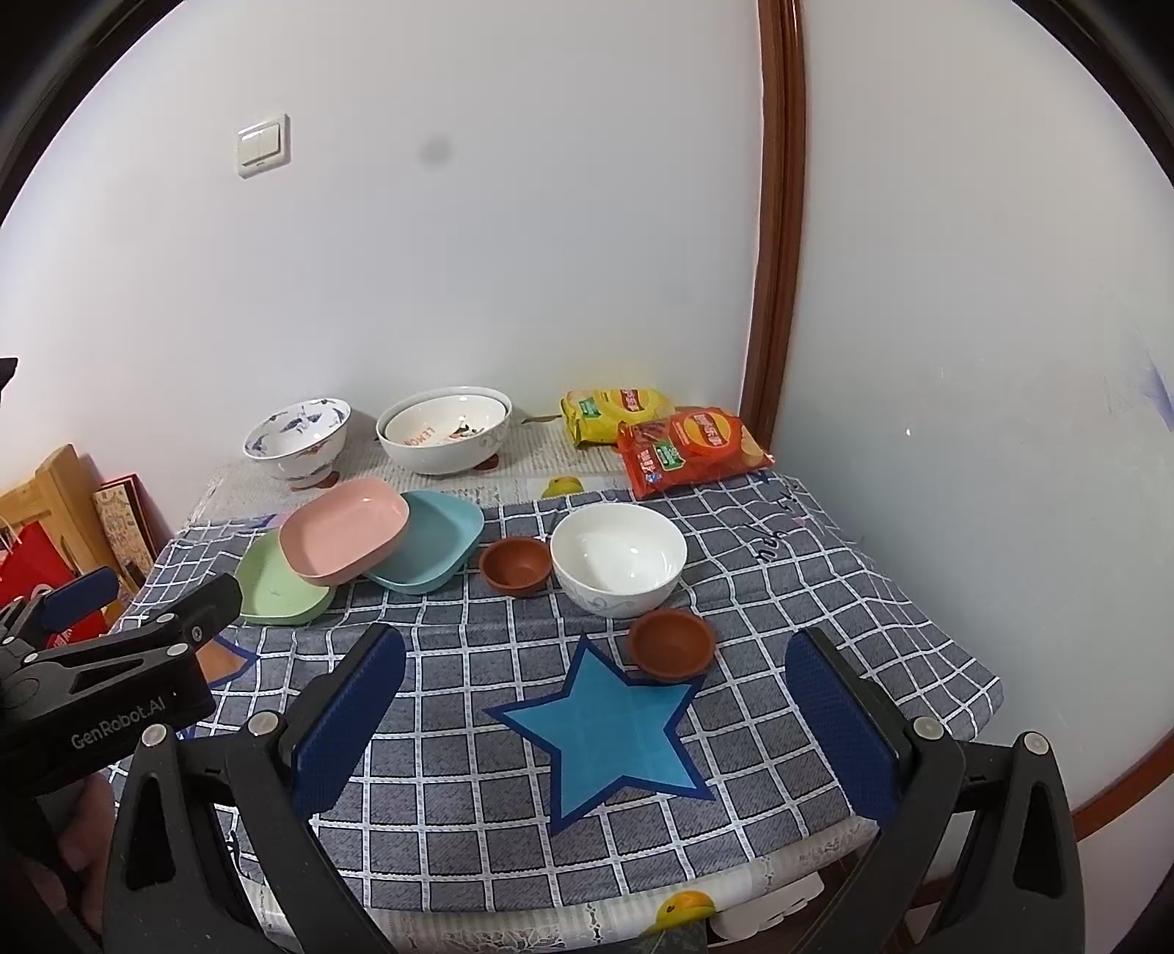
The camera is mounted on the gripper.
**Question:** Width of the white bowl @ (617, 558) please. I need it in cm. No need to be exact. Answer in a sentence.
**Answer:** A gripper closing on the white bowl @ (617, 558) needs an opening of about 12 centimeters.

**Question:** Given the brown dish @ (670, 643) and the teal plate @ (442, 534), return the one closer to the camera. Answer in a sentence.
**Answer:** Of the brown dish @ (670, 643) and the teal plate @ (442, 534), nearest the camera position is the brown dish.

